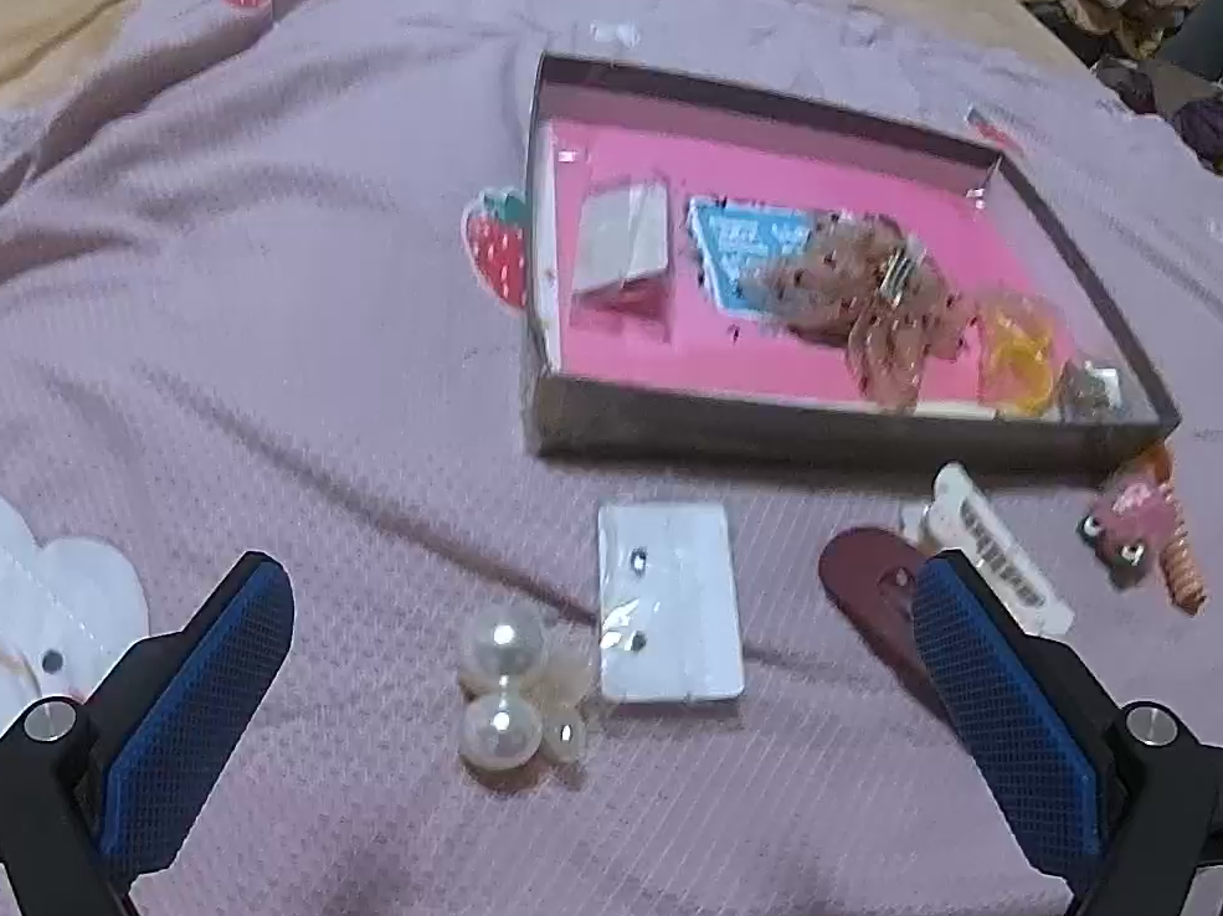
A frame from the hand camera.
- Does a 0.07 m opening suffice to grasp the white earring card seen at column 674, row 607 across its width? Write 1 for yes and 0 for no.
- 1
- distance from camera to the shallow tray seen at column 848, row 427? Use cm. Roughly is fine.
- Estimated at 25 cm.
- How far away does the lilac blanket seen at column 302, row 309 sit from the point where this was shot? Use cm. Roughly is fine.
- I'd say 27 cm.
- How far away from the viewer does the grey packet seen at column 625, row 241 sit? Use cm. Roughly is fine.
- 31 cm or so.
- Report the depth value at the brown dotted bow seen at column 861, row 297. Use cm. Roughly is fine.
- Depth: 31 cm.
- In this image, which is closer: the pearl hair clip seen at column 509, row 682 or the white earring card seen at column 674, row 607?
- The pearl hair clip, I think.
